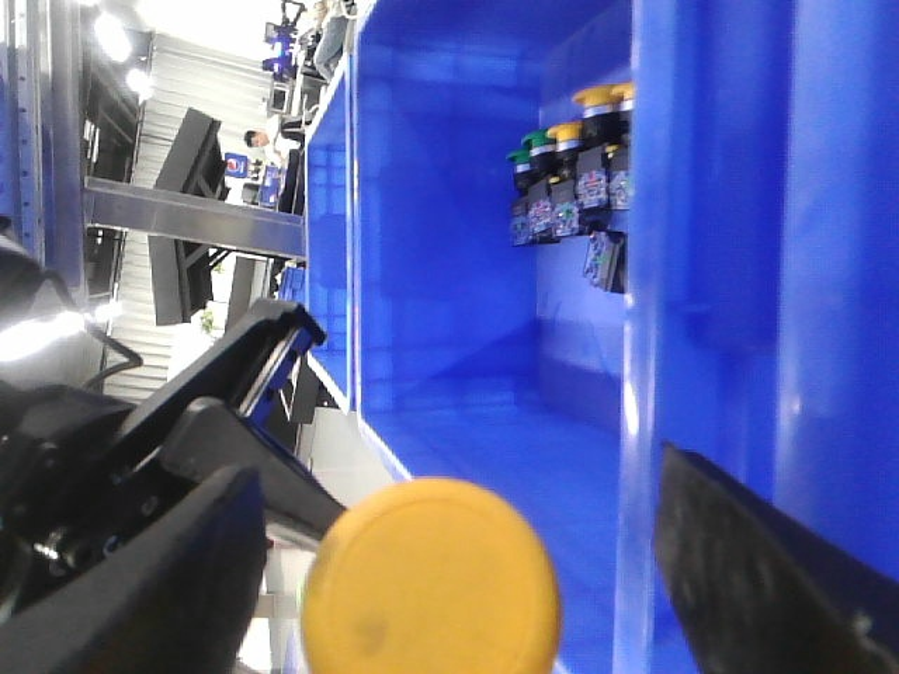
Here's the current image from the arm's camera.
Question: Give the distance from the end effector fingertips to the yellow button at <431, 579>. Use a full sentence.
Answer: Distance from the claw tips to the yellow button at <431, 579> is estimated at 23 mm.

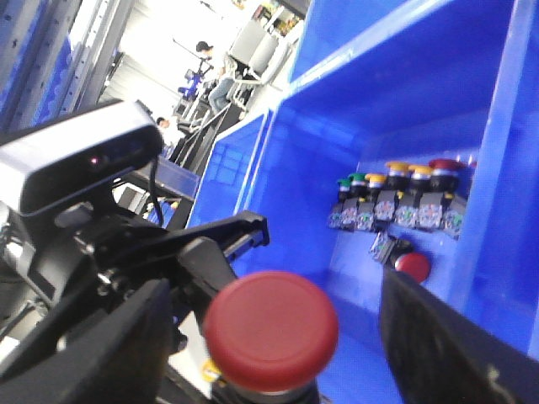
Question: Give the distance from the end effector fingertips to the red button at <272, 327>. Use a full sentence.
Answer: Distance from the claw tips to the red button at <272, 327> is estimated at 7 mm.

